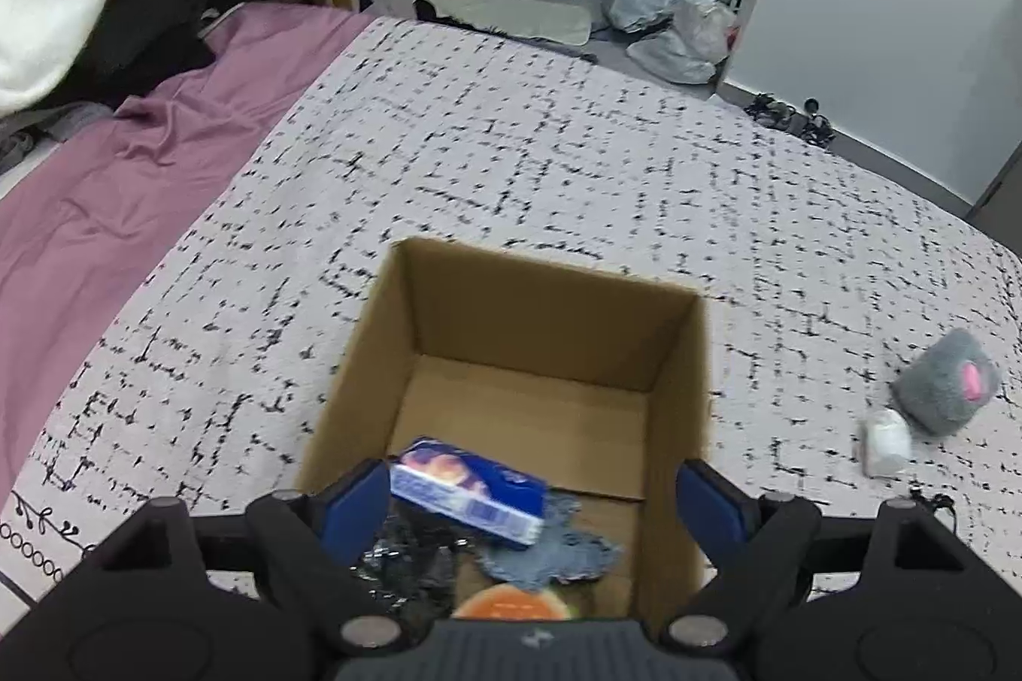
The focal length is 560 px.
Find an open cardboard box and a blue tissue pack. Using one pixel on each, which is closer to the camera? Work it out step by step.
Open cardboard box: pixel (543, 313), depth ≈ 28.8 cm
Blue tissue pack: pixel (467, 491), depth ≈ 23.8 cm
Comparison: 23.8 < 28.8
Closer to the camera: blue tissue pack
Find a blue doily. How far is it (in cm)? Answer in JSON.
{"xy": [559, 546], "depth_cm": 24.6}
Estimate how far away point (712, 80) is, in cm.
142.3
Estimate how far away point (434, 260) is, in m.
0.271
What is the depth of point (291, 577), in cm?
6.9
